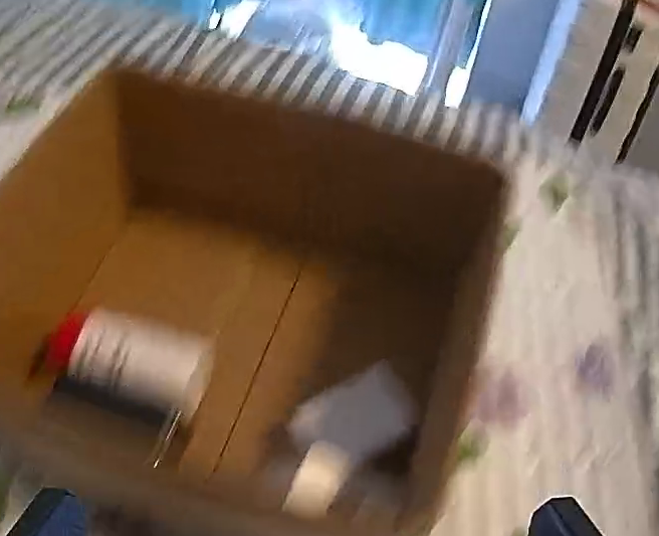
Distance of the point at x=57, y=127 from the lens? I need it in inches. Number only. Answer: 10.4
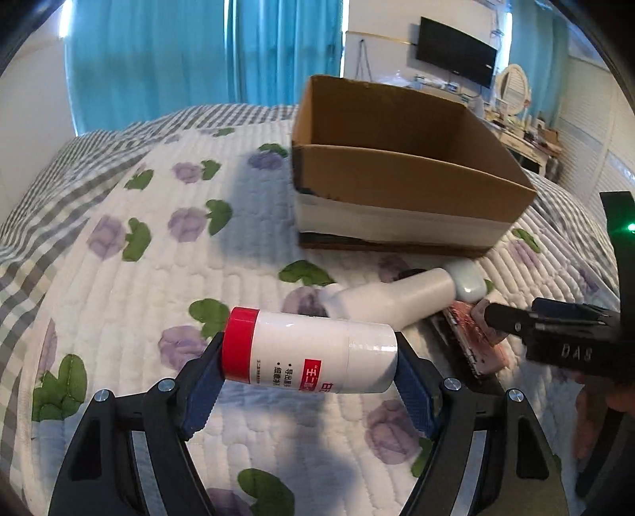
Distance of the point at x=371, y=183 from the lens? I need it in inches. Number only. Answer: 5.9
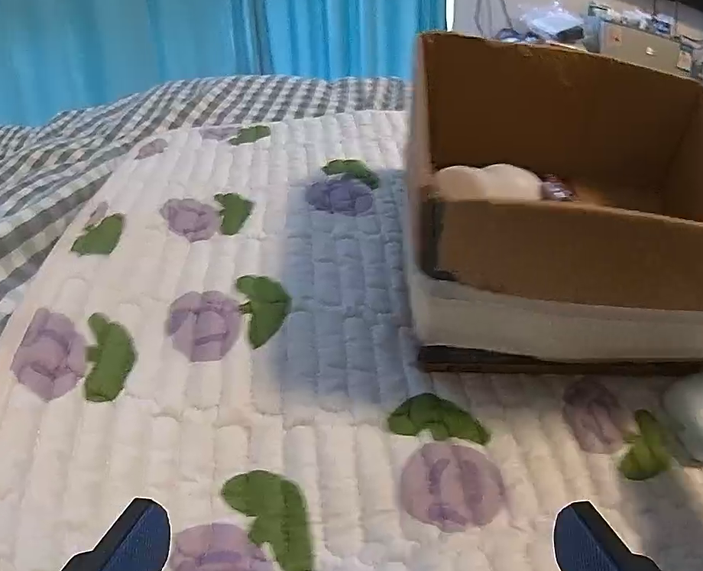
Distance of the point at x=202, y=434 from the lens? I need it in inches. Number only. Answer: 7.0
